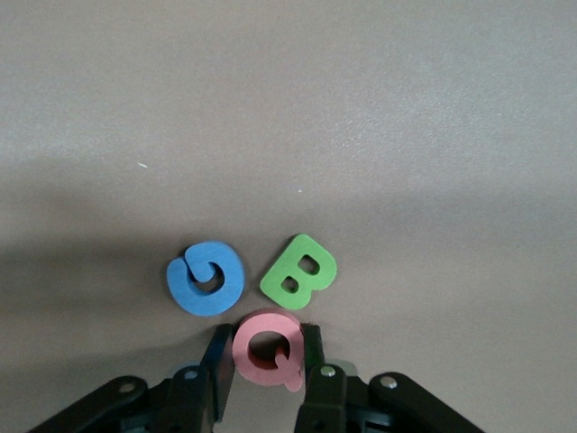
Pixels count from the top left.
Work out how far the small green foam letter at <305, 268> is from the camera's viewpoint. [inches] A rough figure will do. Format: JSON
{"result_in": 6}

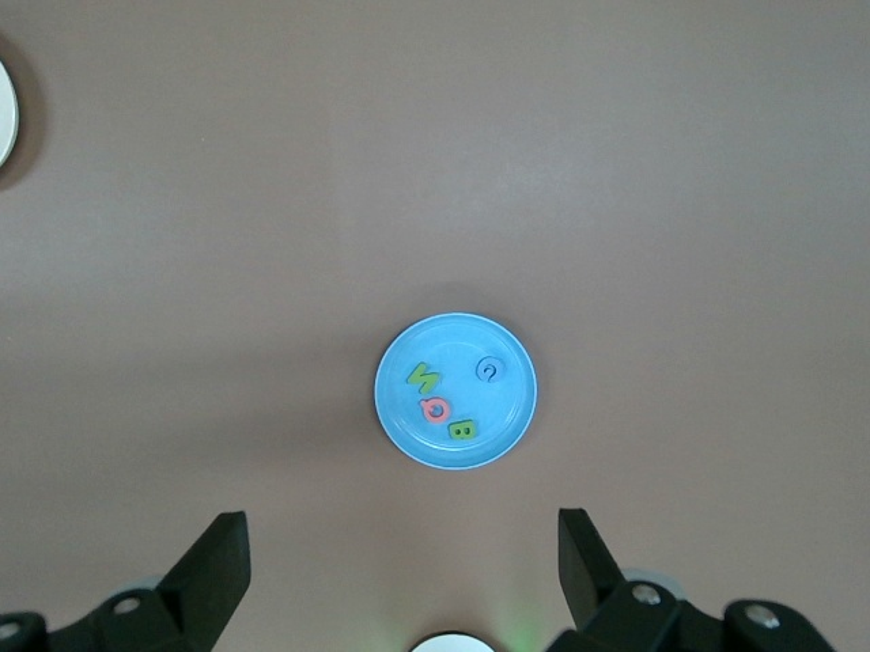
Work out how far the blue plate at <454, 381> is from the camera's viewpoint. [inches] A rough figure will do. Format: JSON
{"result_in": 26}

